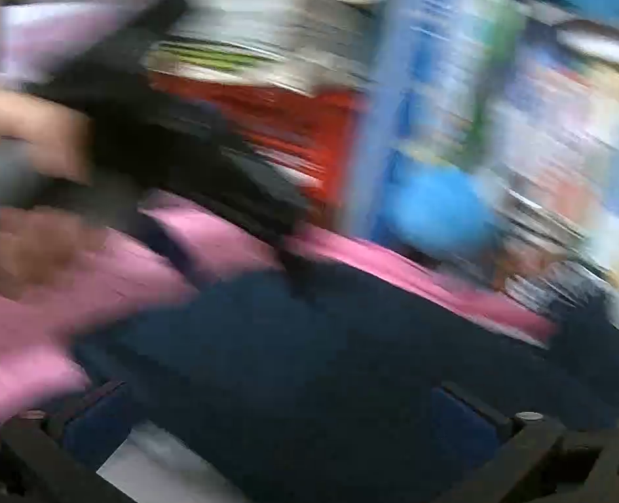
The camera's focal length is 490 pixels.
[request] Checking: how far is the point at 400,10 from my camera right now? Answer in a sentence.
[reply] From the viewpoint of this photo, the point at 400,10 is 362 mm away.
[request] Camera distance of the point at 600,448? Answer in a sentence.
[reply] The point at 600,448 sits 73 mm from the camera.
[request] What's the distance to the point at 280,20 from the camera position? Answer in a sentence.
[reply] The camera sees the point at 280,20 at a depth of 350 mm.
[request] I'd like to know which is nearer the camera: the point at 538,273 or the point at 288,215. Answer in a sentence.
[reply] Of the point at 538,273 and the point at 288,215, the one in front from the camera's view is the point at 288,215.
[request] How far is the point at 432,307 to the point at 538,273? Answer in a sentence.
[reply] distance from the point at 432,307 to the point at 538,273 is roughly 130 mm
